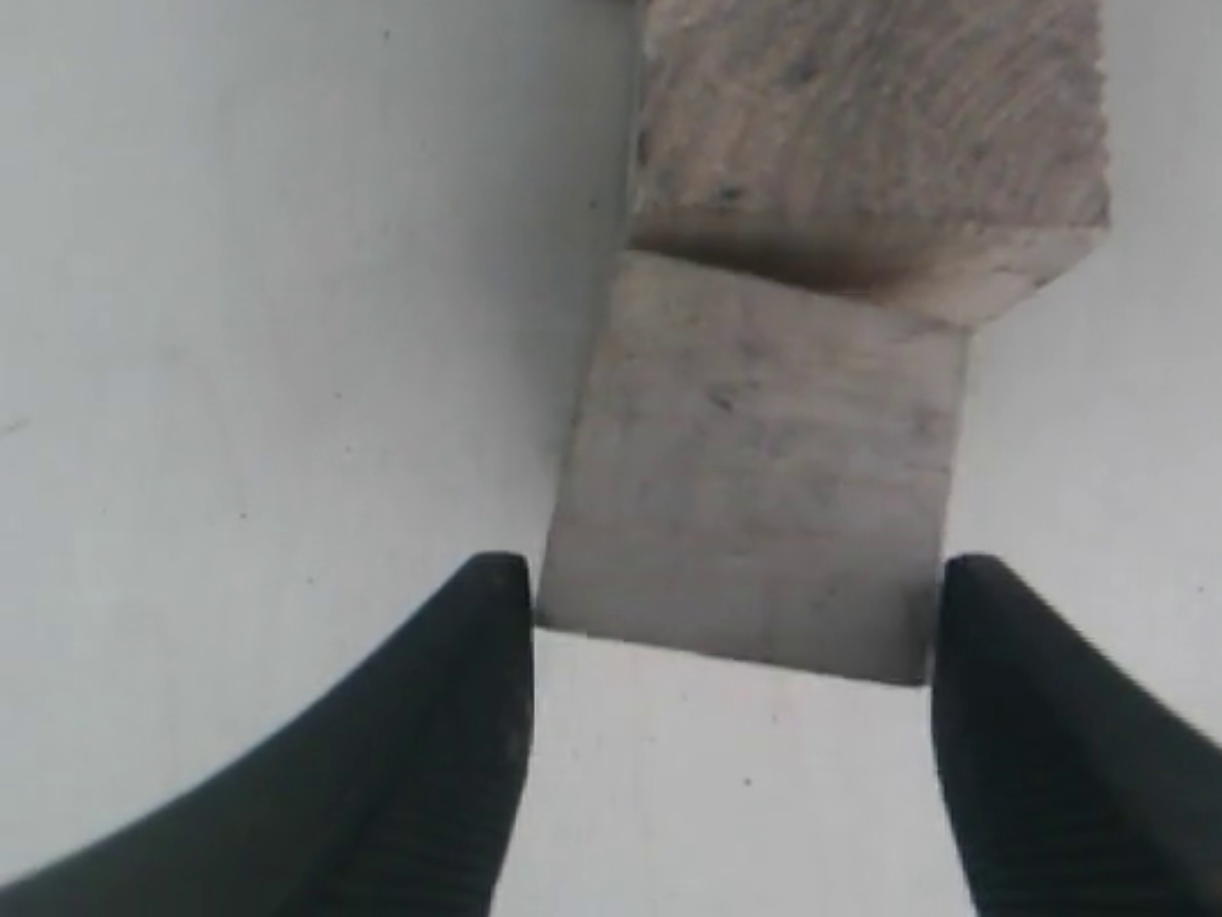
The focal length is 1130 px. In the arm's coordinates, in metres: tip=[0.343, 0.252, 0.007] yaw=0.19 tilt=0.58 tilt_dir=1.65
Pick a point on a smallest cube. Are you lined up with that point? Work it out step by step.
Smallest cube: at (757, 507)
Where the gripper would land: (725, 622)
Gap right in the picture ~ 0.002 m
Gap up in the picture ~ 0.011 m
Picture right, in the arm's axes = (cos(yaw), sin(yaw)) = (cos(0.19), sin(0.19)) = (0.982, 0.189)
Picture up, in the arm's axes = (-sin(yaw), cos(yaw)) = (-0.189, 0.982)
Move = gap right * picture right + gap up * picture up = 0.002 * (0.982, 0.189) + 0.011 * (-0.189, 0.982) = (0.000, 0.011) m
Target = tip + move = (0.343, 0.252) + (0.000, 0.011) = (0.343, 0.263) m
Length of the move = sqrt(0.000**2 + 0.011**2) = 0.011 m
Lined up (within 0.02 m)? 0.011 < 0.02, so yes
